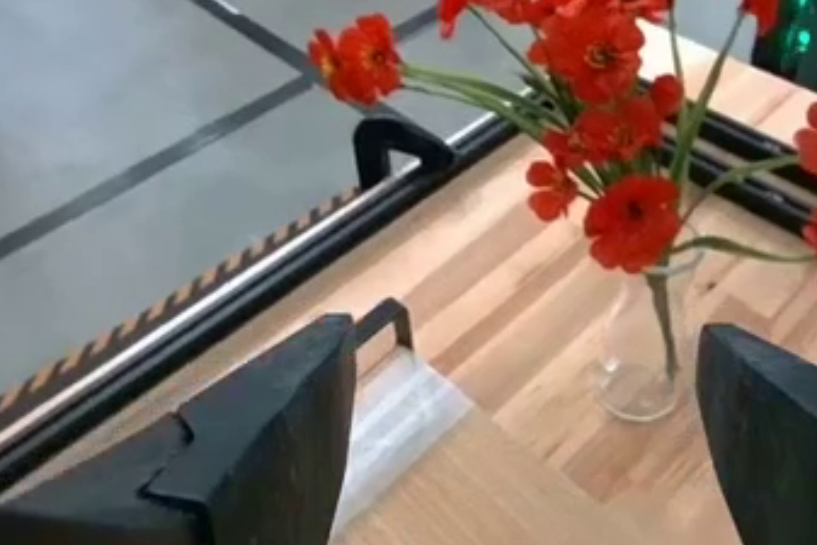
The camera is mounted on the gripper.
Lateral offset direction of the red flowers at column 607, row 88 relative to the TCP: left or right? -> right
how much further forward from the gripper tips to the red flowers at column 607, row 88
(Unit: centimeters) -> about 20.3 centimeters
